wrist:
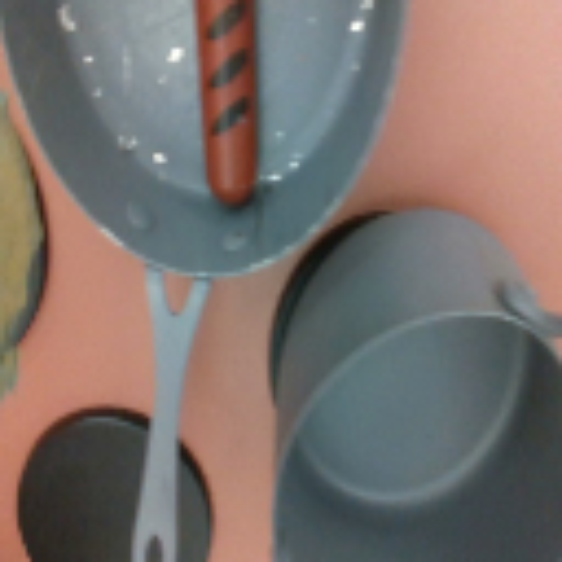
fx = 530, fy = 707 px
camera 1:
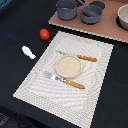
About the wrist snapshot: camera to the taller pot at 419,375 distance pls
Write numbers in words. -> two hundred ninety-nine millimetres
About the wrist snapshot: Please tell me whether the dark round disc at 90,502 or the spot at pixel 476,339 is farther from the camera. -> the dark round disc at 90,502
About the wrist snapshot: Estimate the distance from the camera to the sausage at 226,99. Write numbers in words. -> two hundred fifty-three millimetres
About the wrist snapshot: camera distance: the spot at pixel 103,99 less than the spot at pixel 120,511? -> yes
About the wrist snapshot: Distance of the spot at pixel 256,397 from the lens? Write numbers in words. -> three hundred twenty-five millimetres
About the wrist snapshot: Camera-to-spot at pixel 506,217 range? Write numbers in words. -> two hundred eighty-seven millimetres
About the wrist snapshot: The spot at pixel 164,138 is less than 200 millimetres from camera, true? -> no
